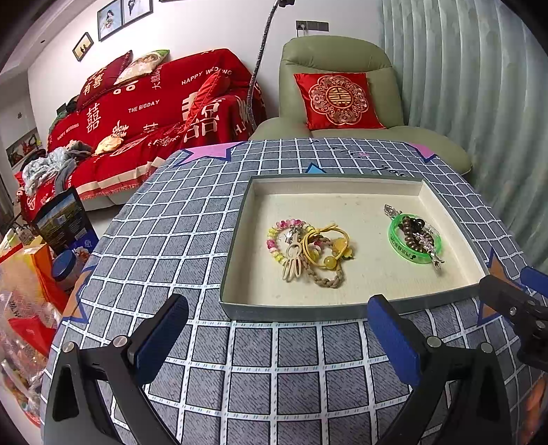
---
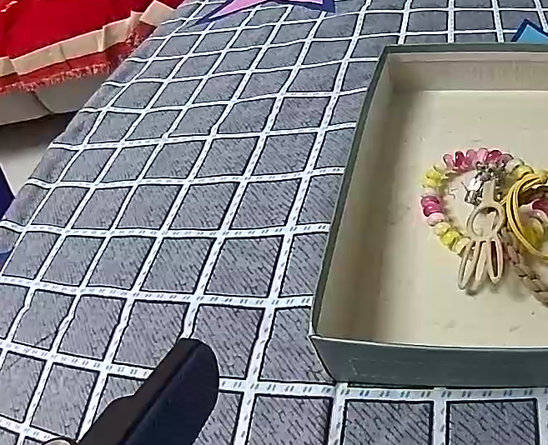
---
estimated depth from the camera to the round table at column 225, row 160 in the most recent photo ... 12.9 inches.
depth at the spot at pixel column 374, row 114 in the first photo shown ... 37.6 inches.
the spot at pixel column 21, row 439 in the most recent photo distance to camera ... 8.8 inches.
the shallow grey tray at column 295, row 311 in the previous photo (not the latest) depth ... 6.4 inches.
